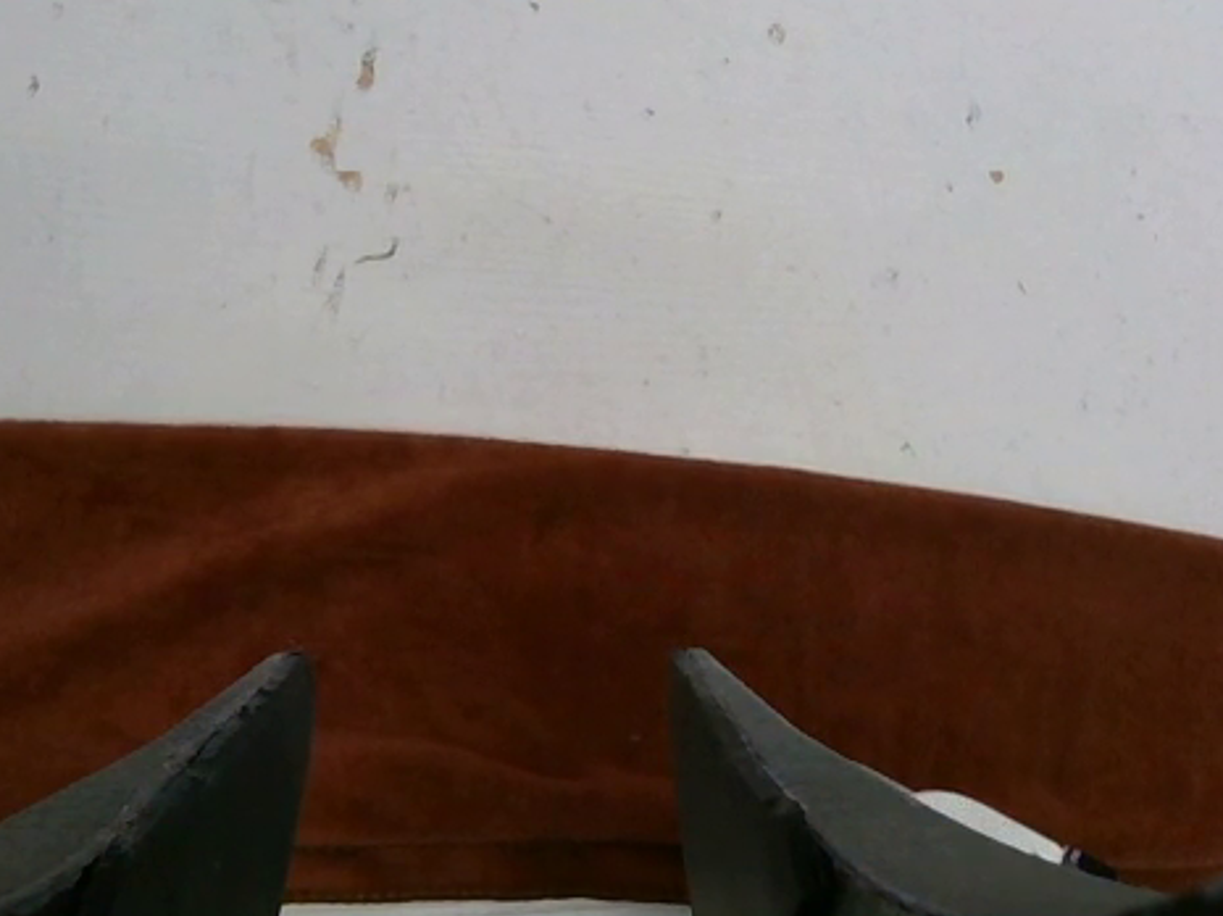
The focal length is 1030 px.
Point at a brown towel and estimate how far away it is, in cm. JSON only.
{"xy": [32, 593], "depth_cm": 29.9}
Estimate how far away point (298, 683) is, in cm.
14.0
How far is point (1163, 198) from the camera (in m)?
0.44
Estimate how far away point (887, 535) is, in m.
0.37
